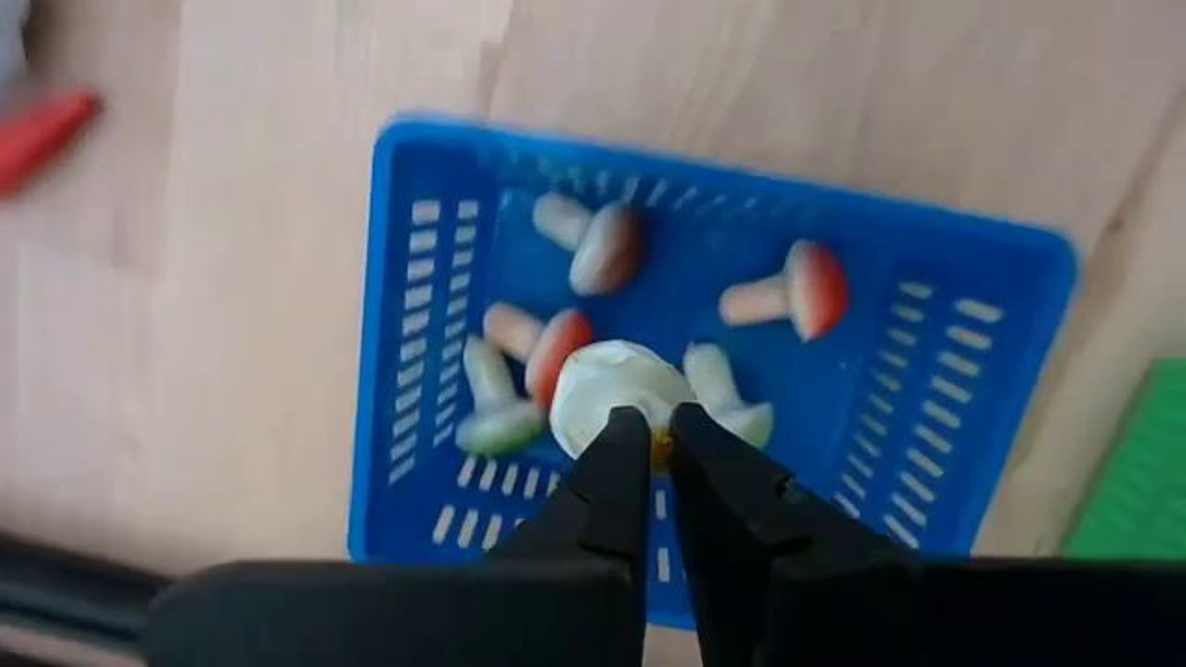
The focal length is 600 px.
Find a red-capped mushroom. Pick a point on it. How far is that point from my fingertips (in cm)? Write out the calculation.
Where the fingertips would meet: pixel (653, 444), depth ≈ 11.0 cm
Red-capped mushroom: pixel (538, 343), depth ≈ 17.3 cm
Ahead = object depth − fingertip depth = 17.3 − 11.0 = 6.3 cm
Right of the fingertips ≈ -2.7 cm
Down from the fingertips ≈ -1.8 cm
Straight-line distance = √(ahead² + right² + down²) = √(6.3² + (-2.7)² + (-1.8)²) = 7.1 cm
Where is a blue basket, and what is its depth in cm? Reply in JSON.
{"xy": [899, 397], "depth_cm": 17.4}
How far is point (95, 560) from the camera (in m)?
0.22
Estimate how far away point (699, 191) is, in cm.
13.4
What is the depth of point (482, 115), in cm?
17.7
